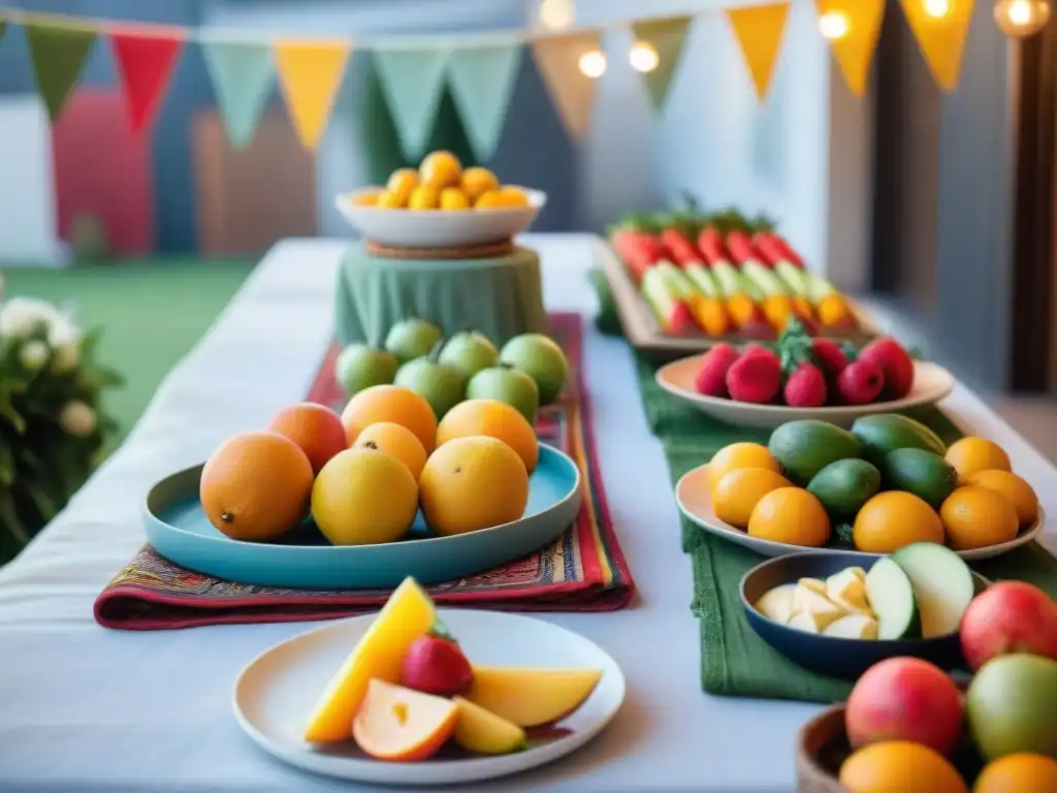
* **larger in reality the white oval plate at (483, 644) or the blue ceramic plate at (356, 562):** blue ceramic plate
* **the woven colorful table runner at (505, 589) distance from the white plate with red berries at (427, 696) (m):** 0.3
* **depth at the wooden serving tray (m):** 2.4
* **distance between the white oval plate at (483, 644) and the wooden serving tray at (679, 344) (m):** 1.0
